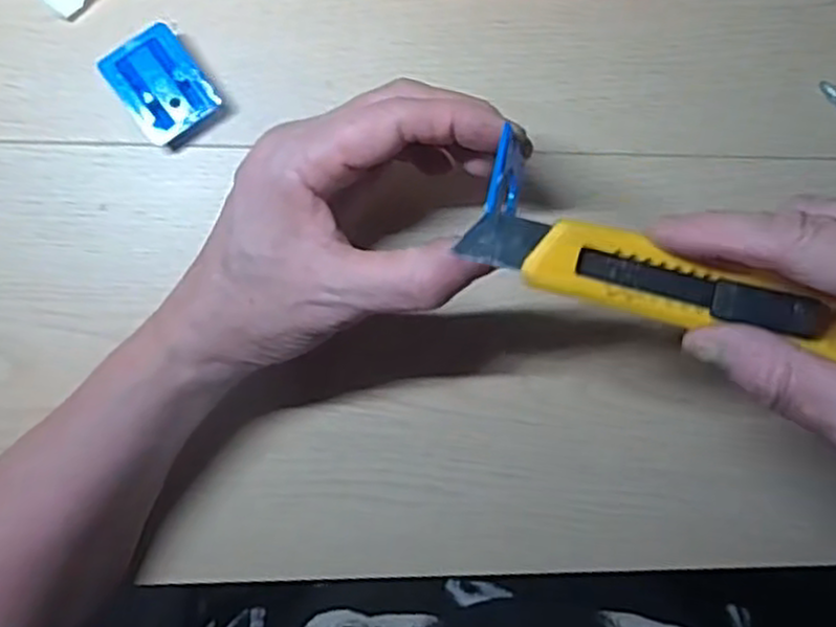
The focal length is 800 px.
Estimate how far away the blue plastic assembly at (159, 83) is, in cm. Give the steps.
Endpoints: (127, 39), (193, 131)
Real size ≈ 5.1 cm
Apparent size = √((193 − 127)² + (131 − 39)²) = 113 px
Depth = focal length × real size / apparent size = 800 × 5.1 / 113 = 36.1 cm
